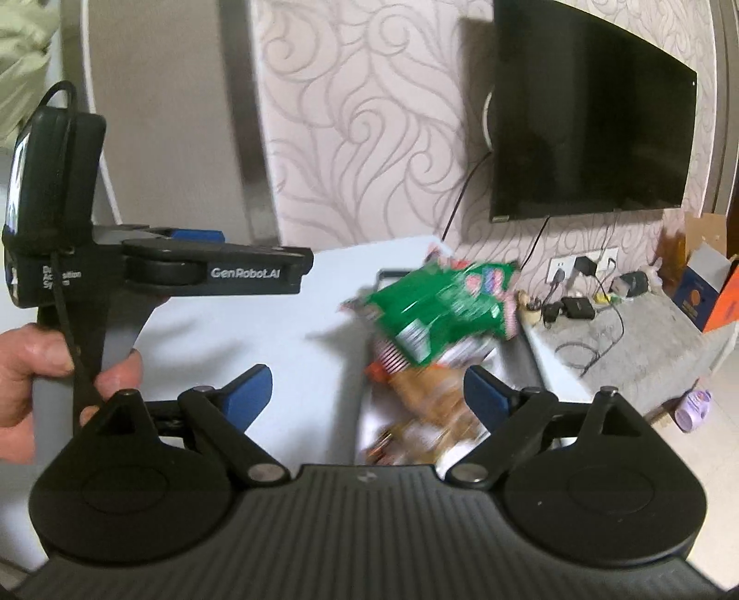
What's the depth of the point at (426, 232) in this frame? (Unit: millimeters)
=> 780 mm.
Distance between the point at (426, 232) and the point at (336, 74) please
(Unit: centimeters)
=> 40.3 cm.
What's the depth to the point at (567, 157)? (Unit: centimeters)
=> 66.0 cm.
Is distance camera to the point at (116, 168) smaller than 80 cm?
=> Yes.
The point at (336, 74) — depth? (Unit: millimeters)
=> 560 mm.
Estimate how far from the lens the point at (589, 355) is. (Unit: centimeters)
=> 81.7 cm.
